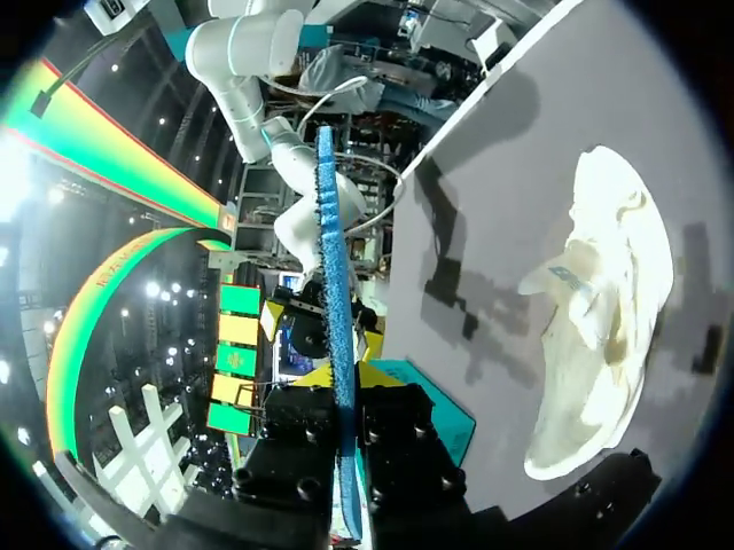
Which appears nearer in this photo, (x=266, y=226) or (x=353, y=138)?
(x=266, y=226)

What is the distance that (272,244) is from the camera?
2.227 metres

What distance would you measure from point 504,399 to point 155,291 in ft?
18.076

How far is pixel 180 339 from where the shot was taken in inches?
177.45

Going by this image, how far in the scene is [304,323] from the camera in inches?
12.29

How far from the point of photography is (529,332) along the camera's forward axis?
264mm

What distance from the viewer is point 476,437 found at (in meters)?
0.311

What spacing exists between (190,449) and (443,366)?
6928mm

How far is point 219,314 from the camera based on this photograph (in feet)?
19.598

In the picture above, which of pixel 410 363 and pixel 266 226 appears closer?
pixel 410 363

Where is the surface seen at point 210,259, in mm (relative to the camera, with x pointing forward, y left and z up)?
(5637, 3996, 402)

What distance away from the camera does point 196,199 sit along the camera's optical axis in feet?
13.281

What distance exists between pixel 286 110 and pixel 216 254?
4864 mm

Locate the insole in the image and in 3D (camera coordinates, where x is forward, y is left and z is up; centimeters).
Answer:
(336, 334), at (8.1, 0.8, -2.0)

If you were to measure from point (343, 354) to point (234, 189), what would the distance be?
22.284 feet

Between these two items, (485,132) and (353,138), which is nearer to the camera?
(485,132)

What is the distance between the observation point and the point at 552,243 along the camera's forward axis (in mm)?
235

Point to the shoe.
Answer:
(608, 334)

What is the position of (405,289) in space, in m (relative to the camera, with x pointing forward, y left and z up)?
(0.772, -0.147, -0.048)
